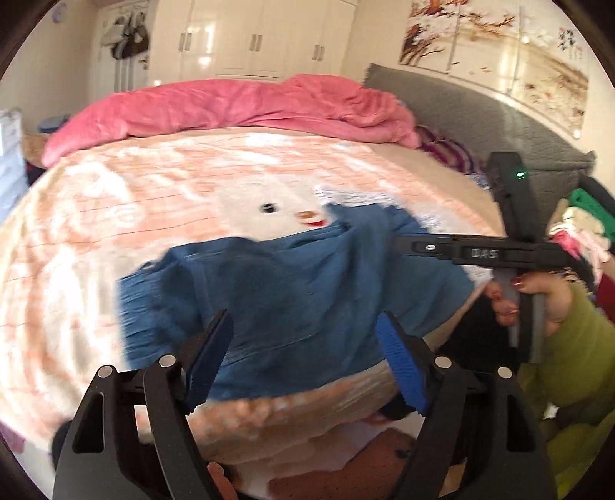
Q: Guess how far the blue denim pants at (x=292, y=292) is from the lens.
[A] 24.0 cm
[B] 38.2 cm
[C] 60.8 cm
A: A
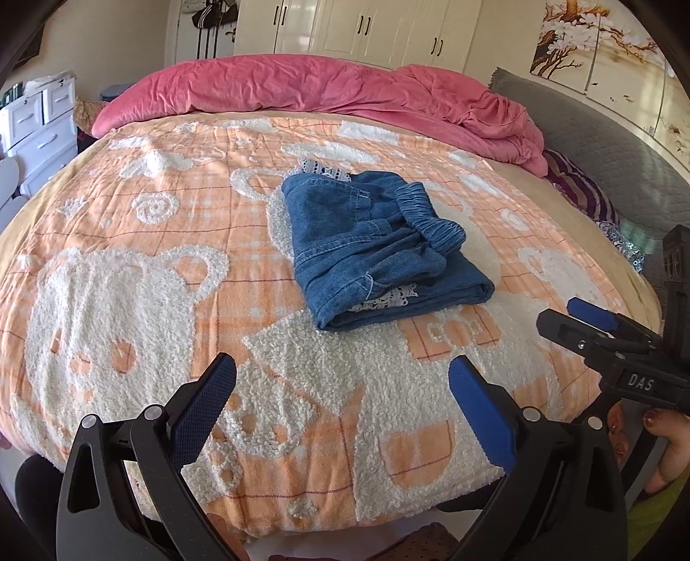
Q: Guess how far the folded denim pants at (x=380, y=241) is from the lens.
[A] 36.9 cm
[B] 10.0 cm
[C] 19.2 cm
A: C
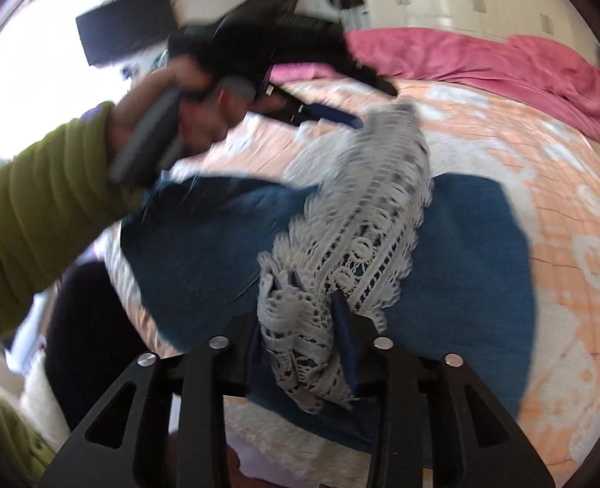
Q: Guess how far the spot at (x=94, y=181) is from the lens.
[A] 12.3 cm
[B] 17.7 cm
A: A
